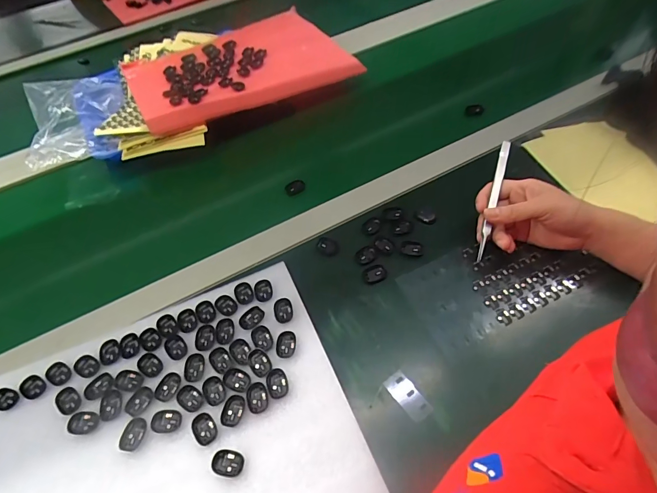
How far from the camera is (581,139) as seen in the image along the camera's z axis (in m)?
0.554

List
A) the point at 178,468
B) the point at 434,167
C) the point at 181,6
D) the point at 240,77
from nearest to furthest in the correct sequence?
1. the point at 178,468
2. the point at 434,167
3. the point at 240,77
4. the point at 181,6

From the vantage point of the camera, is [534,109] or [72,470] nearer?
[72,470]

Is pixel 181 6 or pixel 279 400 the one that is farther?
pixel 181 6

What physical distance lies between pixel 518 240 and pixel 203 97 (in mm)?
520

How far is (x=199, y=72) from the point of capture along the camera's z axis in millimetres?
679

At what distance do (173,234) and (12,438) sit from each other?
2.161 ft

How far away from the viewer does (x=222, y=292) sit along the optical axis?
16.91 inches

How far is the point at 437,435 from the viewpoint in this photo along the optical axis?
0.342 metres

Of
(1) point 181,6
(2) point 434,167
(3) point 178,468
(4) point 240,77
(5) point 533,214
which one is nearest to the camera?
(3) point 178,468

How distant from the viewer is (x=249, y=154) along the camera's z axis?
768 mm

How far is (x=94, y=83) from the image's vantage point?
0.712 meters

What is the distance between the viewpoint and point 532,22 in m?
0.843

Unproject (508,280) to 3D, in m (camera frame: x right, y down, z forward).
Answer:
(0.200, 0.038, 0.423)

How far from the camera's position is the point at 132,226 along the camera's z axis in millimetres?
902

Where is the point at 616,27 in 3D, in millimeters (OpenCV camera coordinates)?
(785, -595, 1035)

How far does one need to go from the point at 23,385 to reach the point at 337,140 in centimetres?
69.3

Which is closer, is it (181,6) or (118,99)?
(118,99)

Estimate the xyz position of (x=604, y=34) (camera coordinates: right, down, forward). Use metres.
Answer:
(0.750, -0.576, 1.032)

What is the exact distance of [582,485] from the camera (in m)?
0.149

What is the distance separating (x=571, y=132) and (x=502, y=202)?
0.225m

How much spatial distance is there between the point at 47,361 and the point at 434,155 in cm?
53.8

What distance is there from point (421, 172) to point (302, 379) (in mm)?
332
